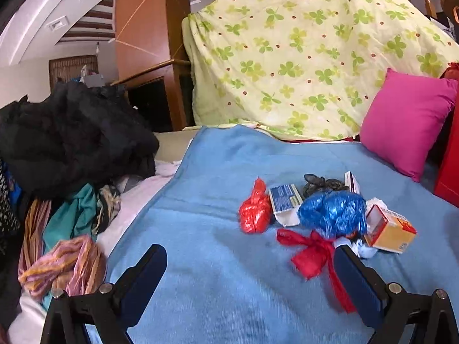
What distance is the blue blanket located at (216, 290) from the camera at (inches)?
9.8 in.
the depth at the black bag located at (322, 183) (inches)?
13.9 in.
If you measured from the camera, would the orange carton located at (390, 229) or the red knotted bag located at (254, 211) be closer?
The orange carton.
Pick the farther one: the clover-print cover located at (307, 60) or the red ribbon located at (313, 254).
The clover-print cover.
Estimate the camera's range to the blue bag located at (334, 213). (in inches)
9.8 in.
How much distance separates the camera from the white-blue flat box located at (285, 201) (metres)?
0.359 m.
